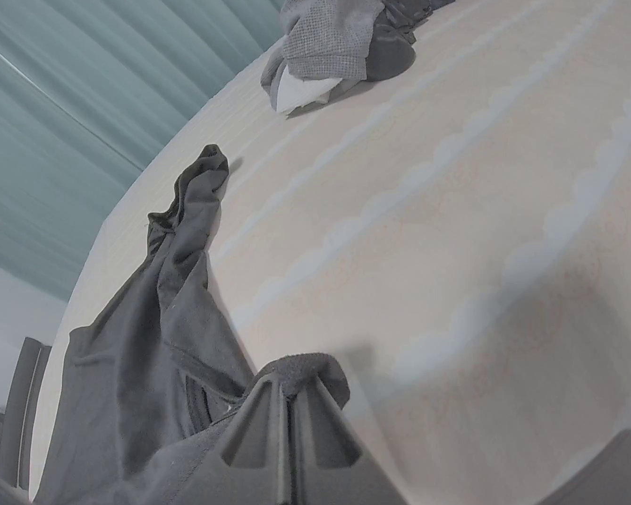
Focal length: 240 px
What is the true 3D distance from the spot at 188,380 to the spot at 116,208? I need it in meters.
1.277m.
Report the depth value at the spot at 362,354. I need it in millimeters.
105mm.
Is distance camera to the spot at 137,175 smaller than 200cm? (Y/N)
Y.
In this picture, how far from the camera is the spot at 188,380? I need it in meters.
0.130m.
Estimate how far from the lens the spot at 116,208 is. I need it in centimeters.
96.8cm.
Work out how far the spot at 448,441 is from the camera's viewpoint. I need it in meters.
0.071m.
